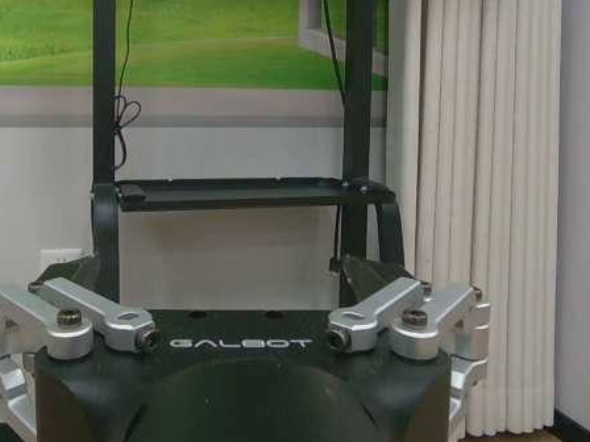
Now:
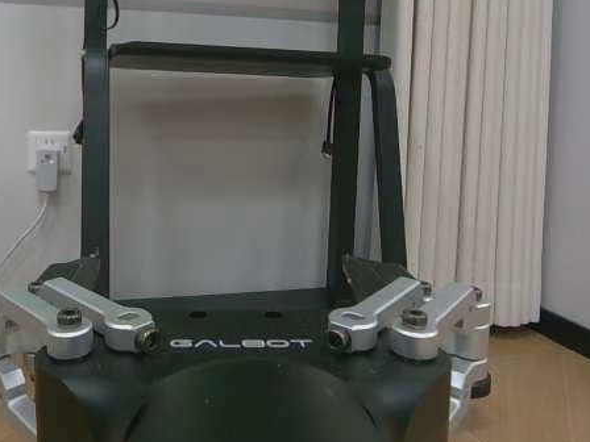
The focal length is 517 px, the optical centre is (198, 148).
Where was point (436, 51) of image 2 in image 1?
[442, 163]
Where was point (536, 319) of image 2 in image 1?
[550, 422]
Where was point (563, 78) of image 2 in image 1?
[571, 181]
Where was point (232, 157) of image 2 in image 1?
[241, 263]
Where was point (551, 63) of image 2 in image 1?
[559, 165]
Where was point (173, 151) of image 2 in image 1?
[182, 261]
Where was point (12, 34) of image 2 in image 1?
[24, 157]
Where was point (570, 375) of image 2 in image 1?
out of view
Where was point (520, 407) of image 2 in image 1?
out of view
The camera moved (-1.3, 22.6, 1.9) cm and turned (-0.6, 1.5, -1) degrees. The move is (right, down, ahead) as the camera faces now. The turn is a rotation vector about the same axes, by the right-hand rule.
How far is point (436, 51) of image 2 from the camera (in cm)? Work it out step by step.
Same point in image 1: (442, 163)
Lens distortion: small
Without the rotation = (442, 163) rotated by (0.6, -1.5, 1) degrees = (425, 162)
Parallax in y = 162 - 51 = 111 px
Pixels from centre = 162 - 148 = 14 px
Depth = (focal length × move down - pixels from centre × move ahead) / parallax = (517 × 22.6 - 14 × 1.9) / 111 = (11684.2 - 26.6) / 111 = 11657.6 / 111 = 105.0 cm
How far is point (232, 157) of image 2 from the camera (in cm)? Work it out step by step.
Same point in image 1: (241, 263)
Lens distortion: small
Without the rotation = (241, 263) rotated by (0.6, -1.5, 1) degrees = (225, 258)
Parallax in y = 258 - 157 = 101 px
Pixels from centre = 258 - 148 = 110 px
Depth = (focal length × move down - pixels from centre × move ahead) / parallax = (517 × 22.6 - 110 × 1.9) / 101 = (11684.2 - 209) / 101 = 11475.2 / 101 = 113.6 cm
